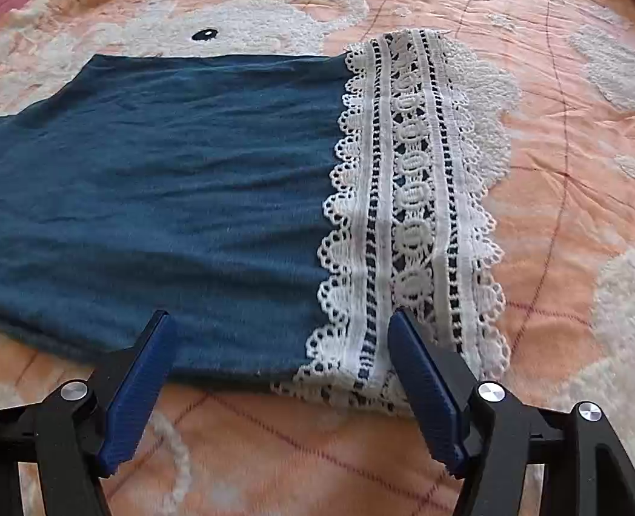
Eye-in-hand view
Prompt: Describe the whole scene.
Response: A dark blue piece of fabric with a wide white lace band at one end lies flat on a peach and white quilted cover. Two black gripper fingers with blue pads reach in from the bottom of the view, near the fabric's lower edge.

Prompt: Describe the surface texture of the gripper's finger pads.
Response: Fine ridges or small bumps

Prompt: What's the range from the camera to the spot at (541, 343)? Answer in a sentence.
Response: From the look of it, the spot at (541, 343) is 4.5 inches from the camera.

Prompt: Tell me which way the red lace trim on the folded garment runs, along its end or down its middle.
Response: The lace trim is white, not red, and it runs along the garment's end.

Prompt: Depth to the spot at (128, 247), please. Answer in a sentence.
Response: The spot at (128, 247) appears at a camera distance of 5.6 inches.

